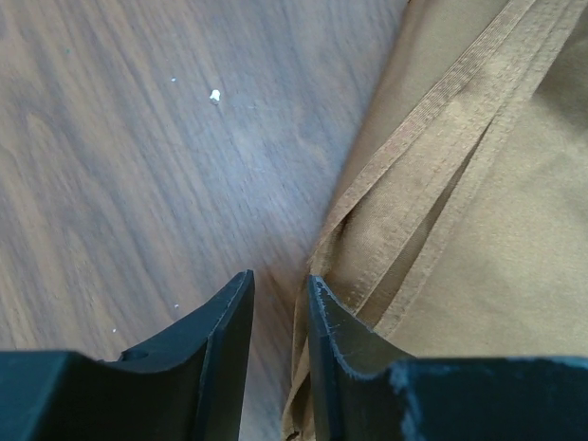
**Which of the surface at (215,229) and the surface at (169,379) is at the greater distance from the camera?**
surface at (215,229)

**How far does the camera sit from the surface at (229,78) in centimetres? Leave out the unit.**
16.7

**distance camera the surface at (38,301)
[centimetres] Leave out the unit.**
17.4

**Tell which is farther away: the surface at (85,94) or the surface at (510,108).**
surface at (85,94)

